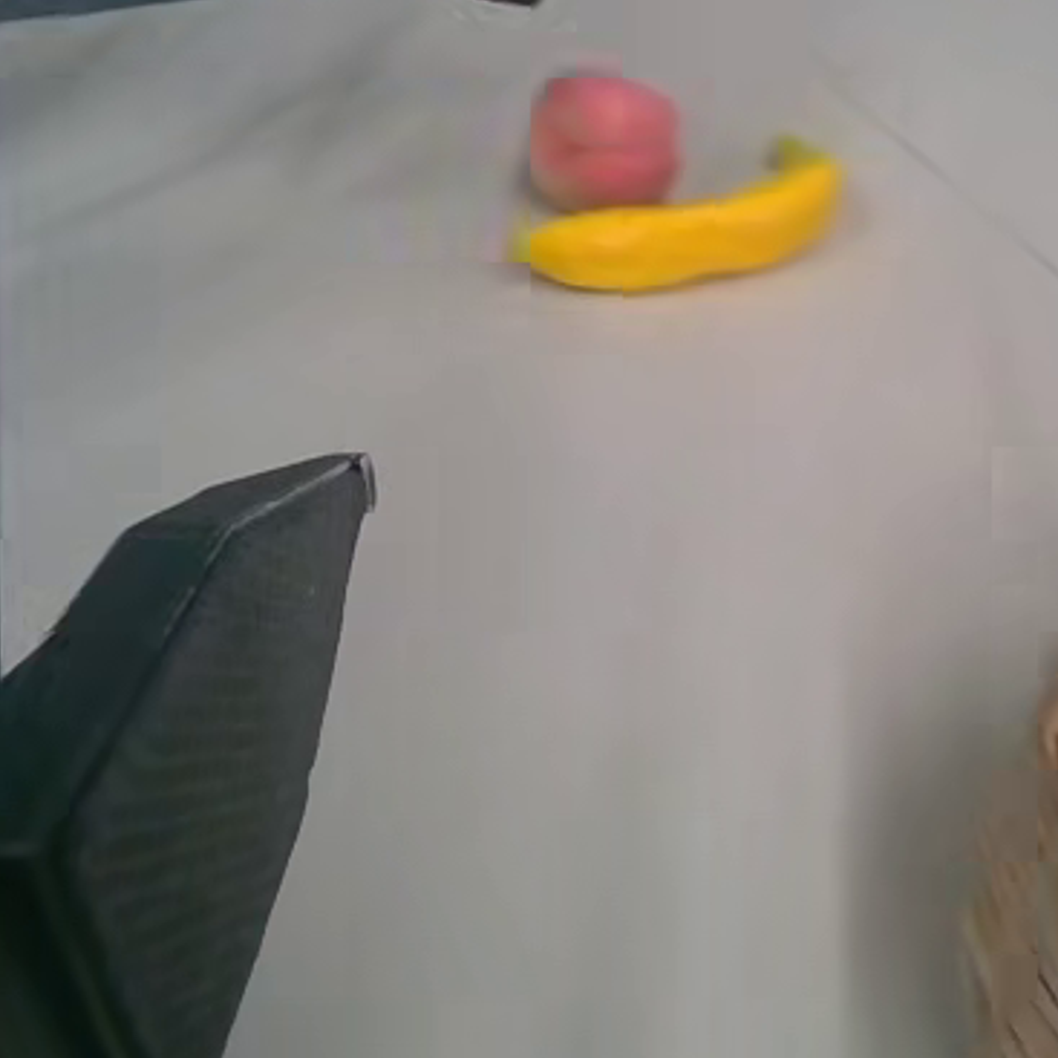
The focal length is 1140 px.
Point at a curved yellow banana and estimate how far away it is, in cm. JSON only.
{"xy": [673, 243], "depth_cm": 42.3}
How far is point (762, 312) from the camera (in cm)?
42.8
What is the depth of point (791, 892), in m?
0.26
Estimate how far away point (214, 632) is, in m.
0.07
